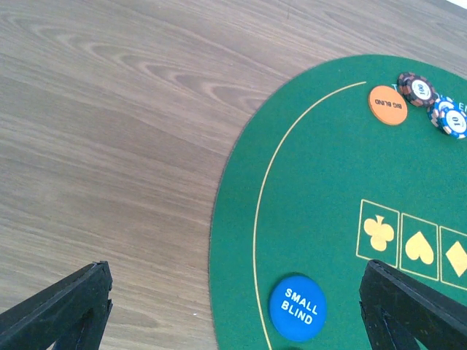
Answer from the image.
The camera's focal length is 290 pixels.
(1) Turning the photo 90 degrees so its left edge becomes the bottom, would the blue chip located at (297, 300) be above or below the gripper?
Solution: Above.
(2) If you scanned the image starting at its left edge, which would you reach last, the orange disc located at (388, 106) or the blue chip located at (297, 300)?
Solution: The orange disc.
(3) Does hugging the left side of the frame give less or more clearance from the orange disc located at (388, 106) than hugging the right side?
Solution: More.
